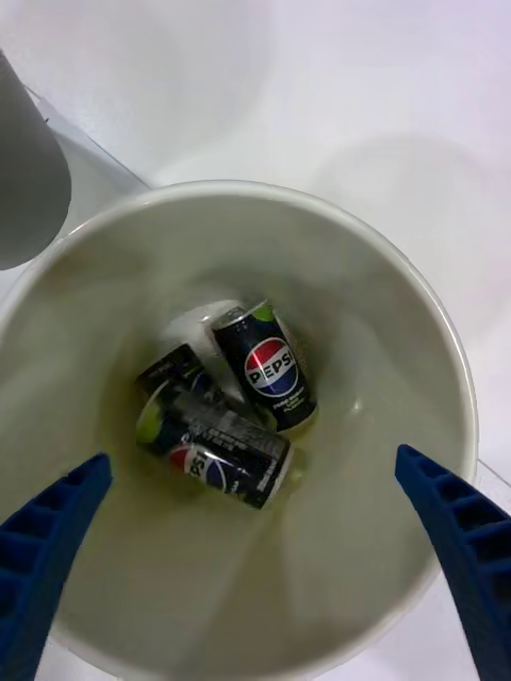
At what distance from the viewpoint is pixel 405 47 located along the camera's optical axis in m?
0.409

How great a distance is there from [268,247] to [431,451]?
0.448 ft

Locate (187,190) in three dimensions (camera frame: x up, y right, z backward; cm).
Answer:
(6.1, -2.5, -16.7)

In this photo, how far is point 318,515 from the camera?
26.0 centimetres

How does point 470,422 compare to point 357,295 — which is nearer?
point 470,422

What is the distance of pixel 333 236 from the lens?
7.39 inches

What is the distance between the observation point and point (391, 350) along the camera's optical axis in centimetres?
23.4

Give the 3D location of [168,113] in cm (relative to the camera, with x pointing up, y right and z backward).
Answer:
(21.7, -7.7, -39.0)

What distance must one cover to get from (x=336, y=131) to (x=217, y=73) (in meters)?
0.126

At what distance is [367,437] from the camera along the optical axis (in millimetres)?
267

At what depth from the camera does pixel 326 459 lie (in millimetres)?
295

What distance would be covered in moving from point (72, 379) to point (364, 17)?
435 mm

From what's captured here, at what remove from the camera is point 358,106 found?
1.326ft

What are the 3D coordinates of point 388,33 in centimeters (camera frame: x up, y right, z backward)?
(30.6, 13.5, -40.8)

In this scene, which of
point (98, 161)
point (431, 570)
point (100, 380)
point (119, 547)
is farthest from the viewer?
point (98, 161)

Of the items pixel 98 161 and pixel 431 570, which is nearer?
pixel 431 570

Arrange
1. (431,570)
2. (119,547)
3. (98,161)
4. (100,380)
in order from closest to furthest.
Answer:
(431,570), (119,547), (100,380), (98,161)

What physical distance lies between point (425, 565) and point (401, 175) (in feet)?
1.161

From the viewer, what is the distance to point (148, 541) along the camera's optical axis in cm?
24.1

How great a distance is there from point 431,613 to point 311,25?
0.589 m

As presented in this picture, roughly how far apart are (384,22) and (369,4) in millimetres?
23

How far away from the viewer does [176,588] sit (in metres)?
0.217

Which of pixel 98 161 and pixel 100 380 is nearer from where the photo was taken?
pixel 100 380
